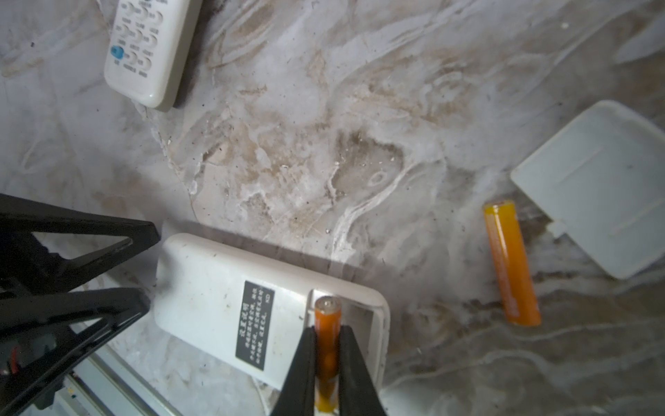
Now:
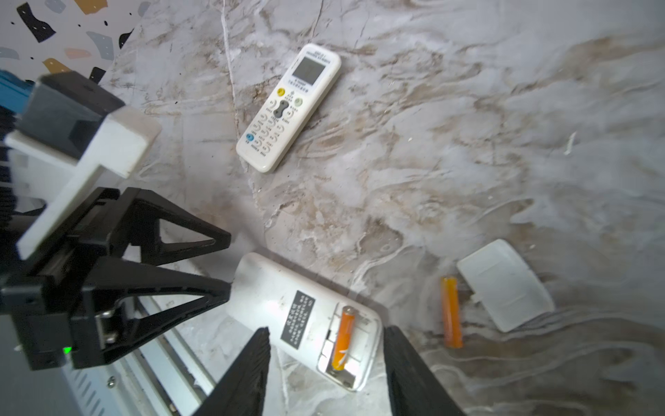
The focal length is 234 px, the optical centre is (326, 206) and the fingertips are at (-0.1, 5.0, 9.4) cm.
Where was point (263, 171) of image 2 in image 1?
[156, 105]
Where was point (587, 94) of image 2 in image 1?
out of view
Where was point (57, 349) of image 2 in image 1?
out of view
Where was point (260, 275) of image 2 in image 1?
[189, 268]
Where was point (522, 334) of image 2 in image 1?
[657, 275]
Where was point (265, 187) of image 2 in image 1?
[175, 133]
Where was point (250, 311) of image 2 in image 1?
[188, 323]
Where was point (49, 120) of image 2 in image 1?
out of view
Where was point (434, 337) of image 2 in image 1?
[482, 309]
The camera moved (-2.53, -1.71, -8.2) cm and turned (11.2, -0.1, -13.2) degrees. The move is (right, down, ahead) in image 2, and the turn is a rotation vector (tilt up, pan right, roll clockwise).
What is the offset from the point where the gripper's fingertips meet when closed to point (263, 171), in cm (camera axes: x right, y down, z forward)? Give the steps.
Same point in image 1: (156, 105)
Lens distortion: small
Corrected for the turn = (156, 105) rotated by (-11.2, 0.1, 13.2) degrees = (190, 123)
Shift in x = 190 - 263 = -73 px
Pixels from centre = 190 - 326 = -136 px
Depth = (focal length × move right - pixels from centre × move ahead) / shift = (234 × (-2.53) - (-136) × (-8.2)) / (-73) = (-592.02 - 1115.2) / (-73) = -1707.22 / (-73) = 23.4 cm
Right of the camera ≈ -6.3 cm
Down from the camera ≈ -3.2 cm
Offset = (right, down, depth) - fingertips = (-6.3, -3.2, 23.4) - (-0.1, 5.0, 9.4) = (-6.2, -8.2, 14.0) cm
Would closing now pinch that exact spot? no
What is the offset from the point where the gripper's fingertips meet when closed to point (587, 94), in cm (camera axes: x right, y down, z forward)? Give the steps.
Same point in image 1: out of view, so can't triangulate
Estimated depth ≈ 17.3 cm
Right of the camera ≈ 19.3 cm
Down from the camera ≈ -7.8 cm
Offset = (right, down, depth) - fingertips = (19.3, -7.8, 17.3) - (-0.1, 5.0, 9.4) = (19.4, -12.8, 7.9) cm
Would closing now pinch that exact spot? no
